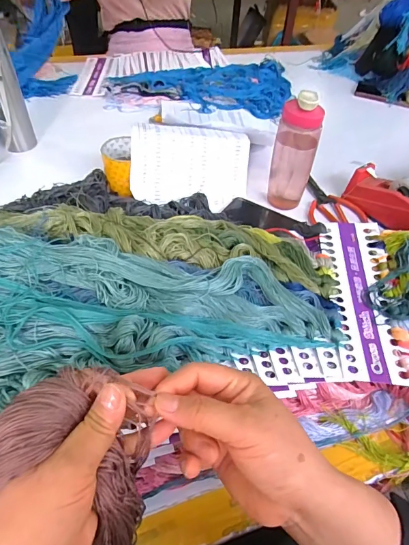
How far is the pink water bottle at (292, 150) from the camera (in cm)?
64.2
